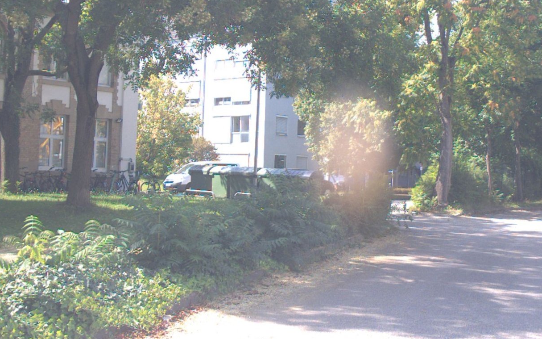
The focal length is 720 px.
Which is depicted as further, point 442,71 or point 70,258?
point 442,71

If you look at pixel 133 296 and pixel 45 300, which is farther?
pixel 133 296

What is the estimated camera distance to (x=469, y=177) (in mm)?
31516

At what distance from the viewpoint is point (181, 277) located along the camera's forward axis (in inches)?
300

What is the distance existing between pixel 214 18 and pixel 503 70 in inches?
957

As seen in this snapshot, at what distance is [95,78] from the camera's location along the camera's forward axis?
1699 centimetres

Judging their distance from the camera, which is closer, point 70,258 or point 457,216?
point 70,258

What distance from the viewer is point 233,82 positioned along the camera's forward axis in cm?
6131

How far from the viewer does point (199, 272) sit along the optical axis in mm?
7887

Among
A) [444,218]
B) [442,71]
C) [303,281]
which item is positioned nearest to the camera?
[303,281]

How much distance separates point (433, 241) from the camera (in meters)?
16.7

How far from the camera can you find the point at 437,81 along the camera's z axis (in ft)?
92.4

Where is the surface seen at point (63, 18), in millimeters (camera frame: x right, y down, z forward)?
(-4163, -2888, 14368)

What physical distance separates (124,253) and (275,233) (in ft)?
10.1

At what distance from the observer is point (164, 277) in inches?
283

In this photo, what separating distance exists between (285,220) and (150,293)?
3866 mm

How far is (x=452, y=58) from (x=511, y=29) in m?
2.46

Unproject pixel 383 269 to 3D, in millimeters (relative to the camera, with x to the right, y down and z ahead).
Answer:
(1789, 1497, 11474)

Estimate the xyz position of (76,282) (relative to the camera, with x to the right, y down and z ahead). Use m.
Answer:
(-1.59, 0.88, 5.94)

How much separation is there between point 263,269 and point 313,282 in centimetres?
69

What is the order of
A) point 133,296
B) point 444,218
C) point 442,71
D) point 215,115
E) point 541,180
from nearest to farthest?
point 133,296 < point 444,218 < point 442,71 < point 541,180 < point 215,115

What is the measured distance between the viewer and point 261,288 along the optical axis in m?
8.73

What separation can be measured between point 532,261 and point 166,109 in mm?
39111
